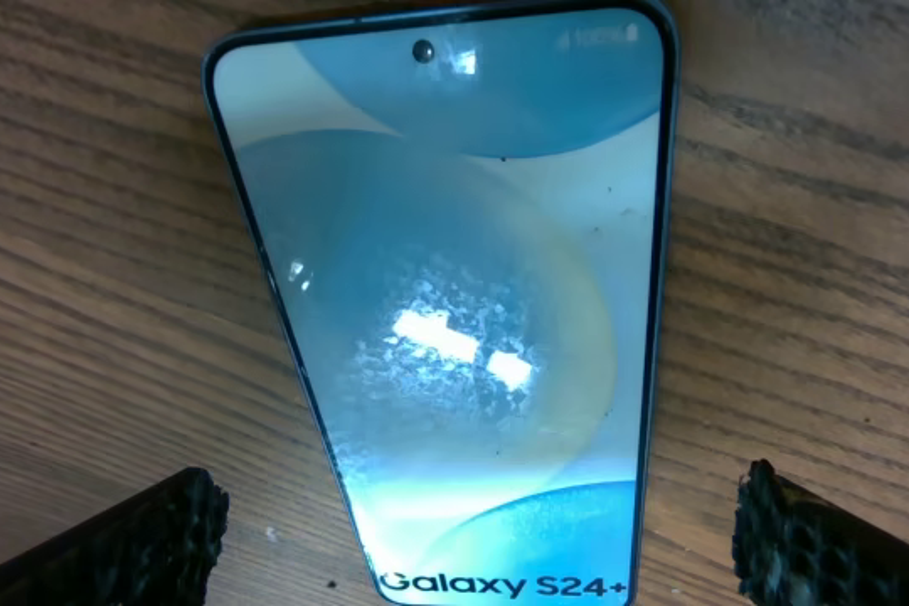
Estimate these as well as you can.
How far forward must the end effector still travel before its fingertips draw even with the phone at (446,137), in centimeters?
2.2 centimeters
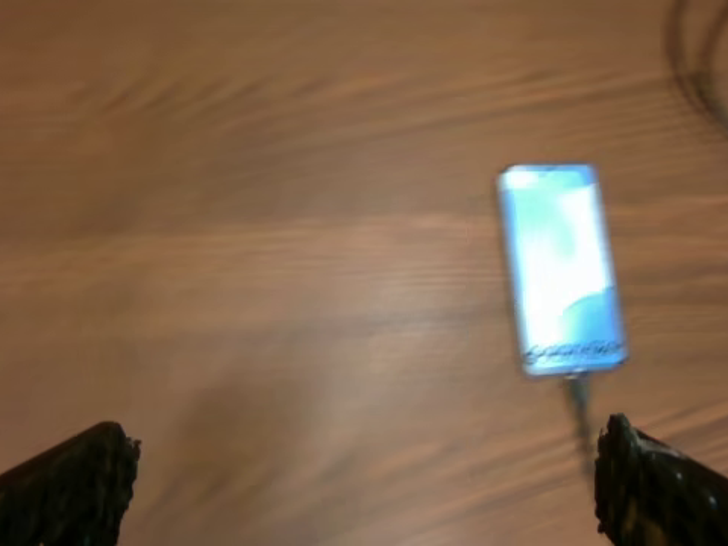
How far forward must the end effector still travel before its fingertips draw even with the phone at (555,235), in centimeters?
28.5 centimeters
